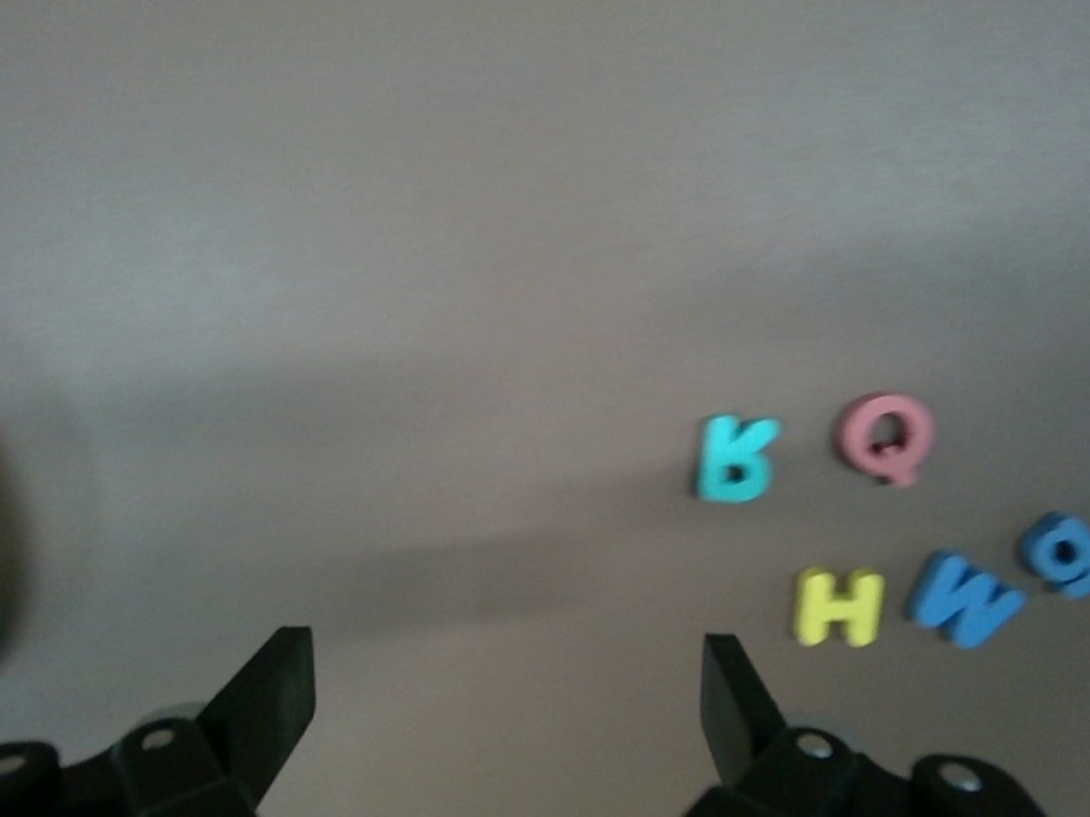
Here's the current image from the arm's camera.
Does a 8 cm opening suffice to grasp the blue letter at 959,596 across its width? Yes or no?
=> yes
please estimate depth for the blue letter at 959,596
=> Measured from the camera, the blue letter at 959,596 is 266 mm away.
